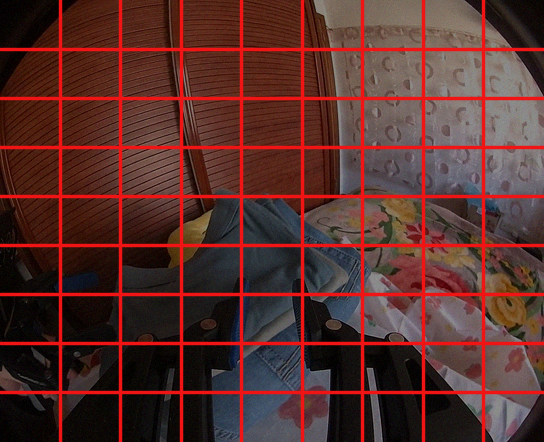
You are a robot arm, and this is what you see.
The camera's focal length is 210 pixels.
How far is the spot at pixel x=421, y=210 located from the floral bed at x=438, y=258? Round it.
15 in
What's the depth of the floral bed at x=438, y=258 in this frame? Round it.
25 in
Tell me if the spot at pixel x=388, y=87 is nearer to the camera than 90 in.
Yep
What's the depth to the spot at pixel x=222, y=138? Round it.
30 in
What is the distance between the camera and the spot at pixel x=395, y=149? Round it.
54 in
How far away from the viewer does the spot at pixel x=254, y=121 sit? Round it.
32 in
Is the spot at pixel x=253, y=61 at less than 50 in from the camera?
Yep
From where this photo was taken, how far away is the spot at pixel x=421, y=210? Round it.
36 in
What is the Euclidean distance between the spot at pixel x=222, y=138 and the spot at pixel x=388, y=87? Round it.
55 in
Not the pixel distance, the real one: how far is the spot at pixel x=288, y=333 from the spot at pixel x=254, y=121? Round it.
34 in
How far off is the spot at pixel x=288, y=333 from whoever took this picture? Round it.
6 in
